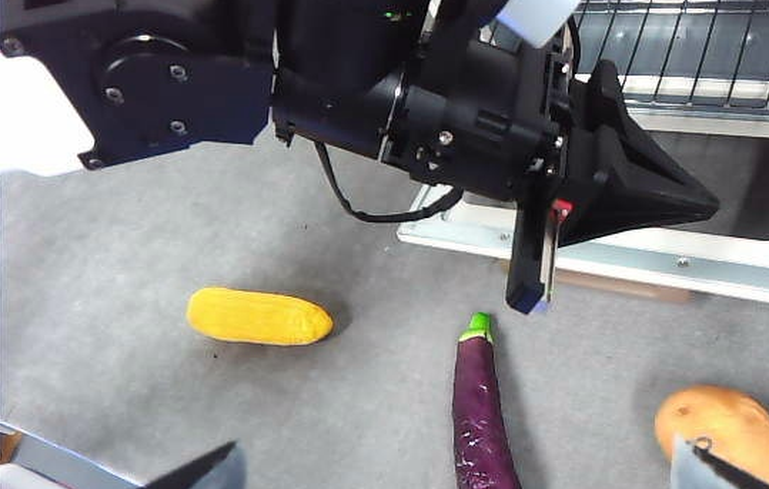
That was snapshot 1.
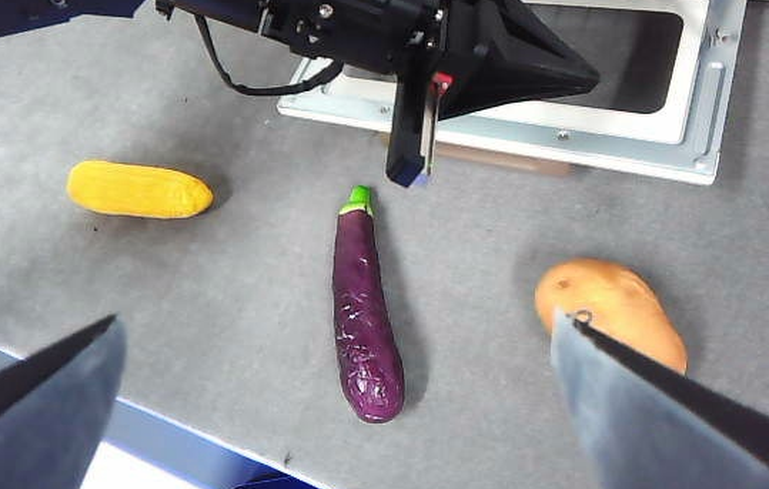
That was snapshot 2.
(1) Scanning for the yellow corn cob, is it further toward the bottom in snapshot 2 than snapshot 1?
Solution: no
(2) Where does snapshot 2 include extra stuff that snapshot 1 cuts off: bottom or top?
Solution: bottom
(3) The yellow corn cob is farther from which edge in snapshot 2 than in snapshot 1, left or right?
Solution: right
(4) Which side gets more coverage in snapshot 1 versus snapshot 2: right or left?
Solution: left
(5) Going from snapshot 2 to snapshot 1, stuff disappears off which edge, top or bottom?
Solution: bottom
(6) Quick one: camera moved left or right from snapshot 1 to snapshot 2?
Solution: right
